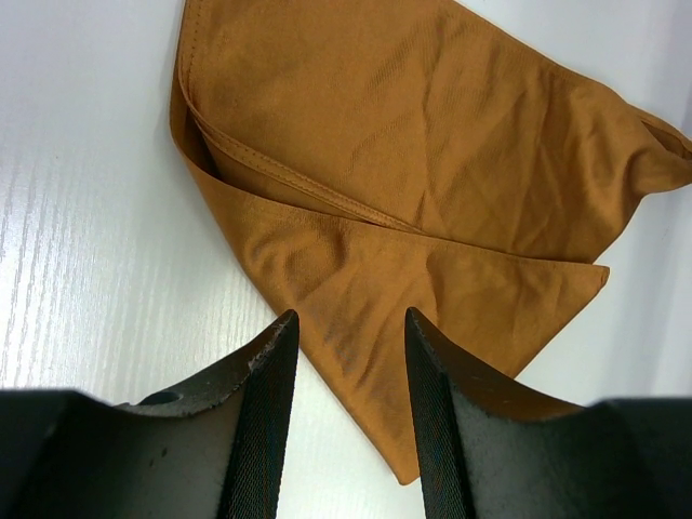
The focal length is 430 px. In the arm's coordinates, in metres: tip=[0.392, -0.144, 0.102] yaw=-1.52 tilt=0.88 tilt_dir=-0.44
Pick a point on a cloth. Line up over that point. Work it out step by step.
Cloth: at (390, 157)
Spot straight below the gripper: (273, 281)
Error right in the picture ≈ 0.077 m
Error up in the picture ≈ 0.067 m
Picture right, in the arm's axes = (cos(yaw), sin(yaw)) = (cos(-1.52), sin(-1.52)) = (0.051, -0.999)
Picture up, in the arm's axes = (-sin(yaw), cos(yaw)) = (0.999, 0.051)
Move = error right × picture right + error up × picture up = 0.077 × (0.051, -0.999) + 0.067 × (0.999, 0.051) = (0.071, -0.074) m
New position = tip + move = (0.392, -0.144) + (0.071, -0.074) = (0.463, -0.218) m
Distance to move = √(0.071² + (-0.074)²) = 0.103 m
Lined up before moving (within 0.02 m)? 0.103 ≥ 0.02, so no
